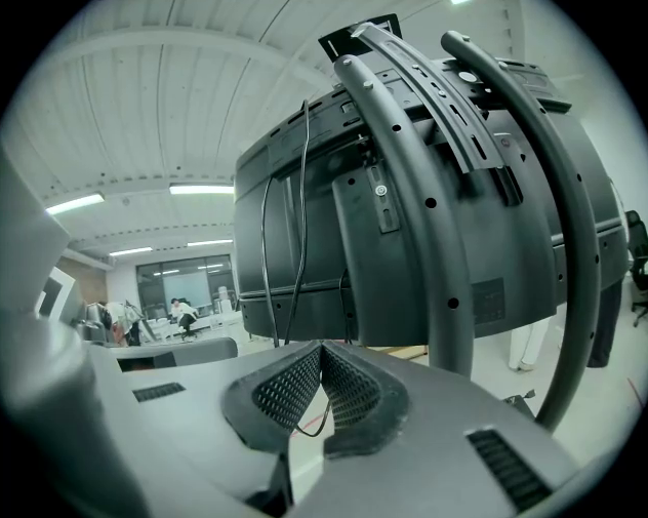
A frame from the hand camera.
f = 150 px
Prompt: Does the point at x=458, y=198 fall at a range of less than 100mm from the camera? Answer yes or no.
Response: no

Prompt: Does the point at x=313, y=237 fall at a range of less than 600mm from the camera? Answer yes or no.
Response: yes

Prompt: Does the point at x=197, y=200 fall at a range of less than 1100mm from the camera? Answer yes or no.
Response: no

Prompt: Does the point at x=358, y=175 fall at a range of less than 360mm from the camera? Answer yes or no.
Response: yes

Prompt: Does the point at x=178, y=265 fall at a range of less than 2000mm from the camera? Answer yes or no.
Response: no

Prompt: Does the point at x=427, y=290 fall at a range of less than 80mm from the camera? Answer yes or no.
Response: no

